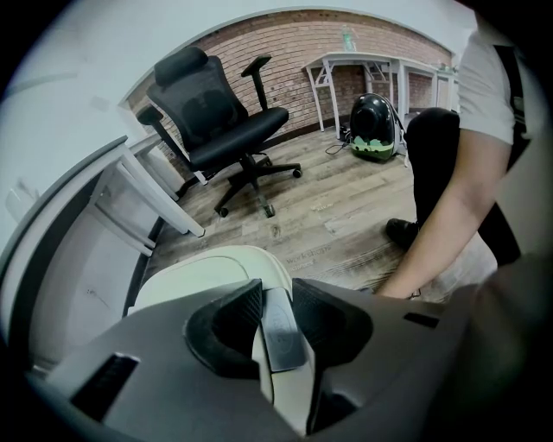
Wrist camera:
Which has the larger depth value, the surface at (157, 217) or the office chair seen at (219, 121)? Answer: The surface at (157, 217)
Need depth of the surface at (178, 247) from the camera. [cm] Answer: 85.3 cm
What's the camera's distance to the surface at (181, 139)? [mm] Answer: 1183 mm
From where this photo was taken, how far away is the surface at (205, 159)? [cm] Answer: 43.9 cm
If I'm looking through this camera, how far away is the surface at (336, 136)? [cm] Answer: 114.8 cm
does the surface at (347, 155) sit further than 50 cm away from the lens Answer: Yes
